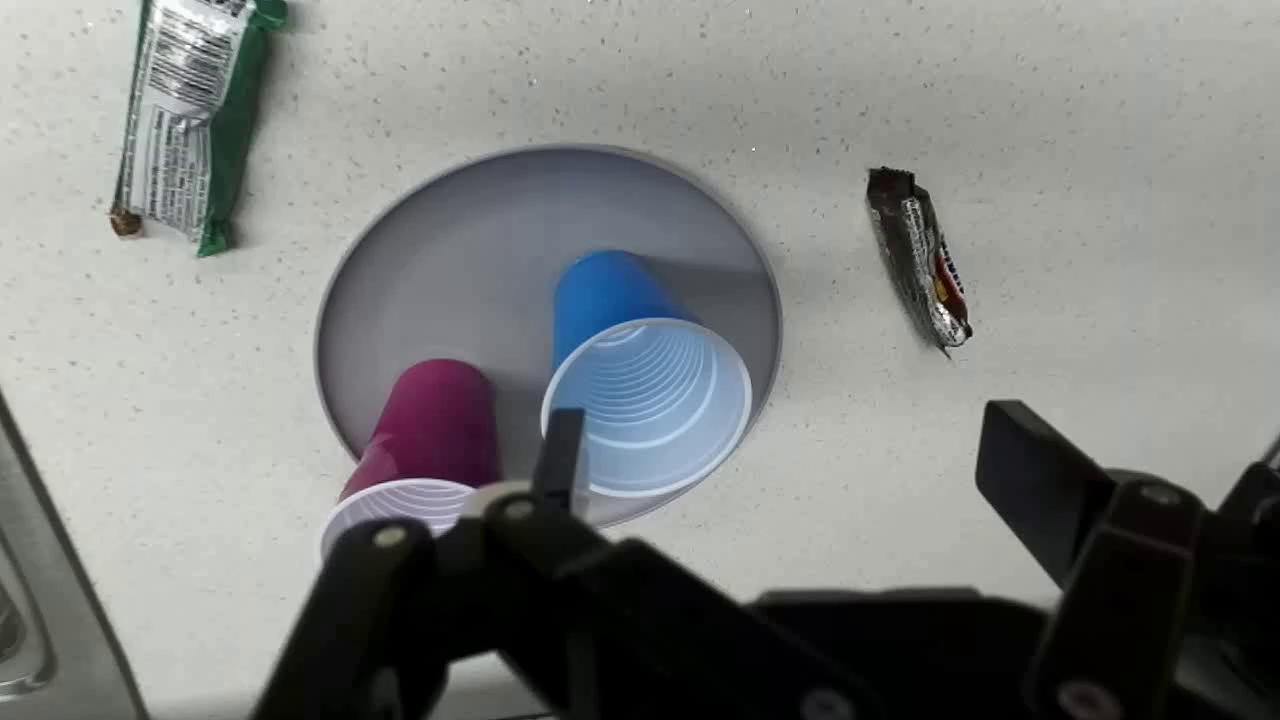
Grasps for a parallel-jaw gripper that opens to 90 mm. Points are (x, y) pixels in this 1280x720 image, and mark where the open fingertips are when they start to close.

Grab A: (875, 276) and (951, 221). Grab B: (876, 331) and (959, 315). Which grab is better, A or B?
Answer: A

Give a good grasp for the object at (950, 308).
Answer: [[875, 277], [956, 228]]

